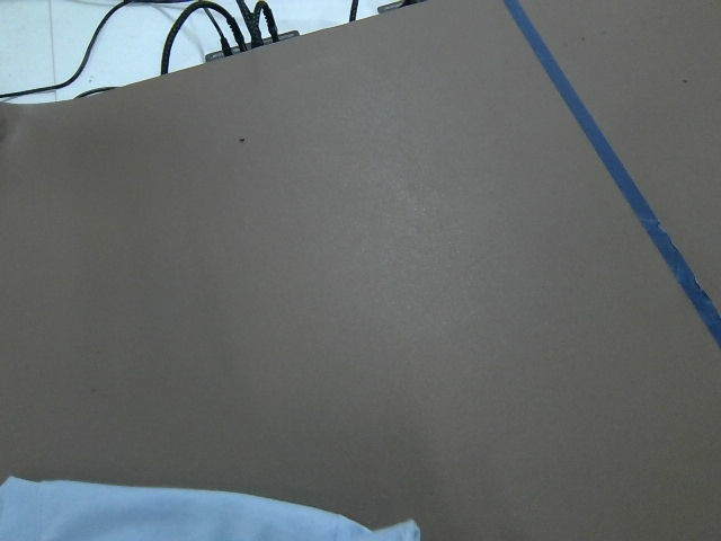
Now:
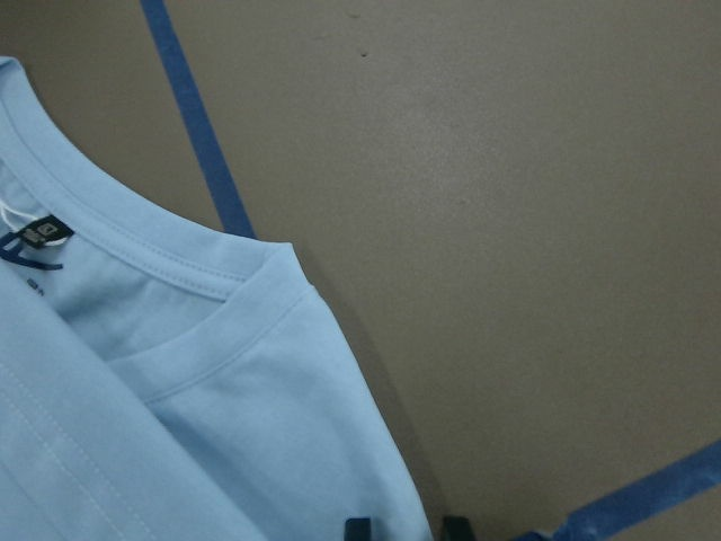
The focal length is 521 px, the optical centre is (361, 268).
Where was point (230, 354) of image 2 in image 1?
out of view
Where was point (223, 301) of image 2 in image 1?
out of view
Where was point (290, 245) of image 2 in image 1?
out of view
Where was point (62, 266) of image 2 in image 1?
out of view
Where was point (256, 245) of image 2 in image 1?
out of view
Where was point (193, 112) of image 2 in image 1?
out of view
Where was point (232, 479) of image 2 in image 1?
out of view
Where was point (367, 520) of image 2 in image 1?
out of view
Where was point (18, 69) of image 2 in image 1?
out of view
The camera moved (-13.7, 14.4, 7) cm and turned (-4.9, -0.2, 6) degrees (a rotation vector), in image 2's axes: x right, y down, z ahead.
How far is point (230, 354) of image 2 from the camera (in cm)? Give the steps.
Match in image 1: out of view, so can't triangulate
Depth by eye ≈ 17.8 cm
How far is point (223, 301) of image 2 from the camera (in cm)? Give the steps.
Match in image 1: out of view, so can't triangulate
Depth by eye ≈ 18.5 cm
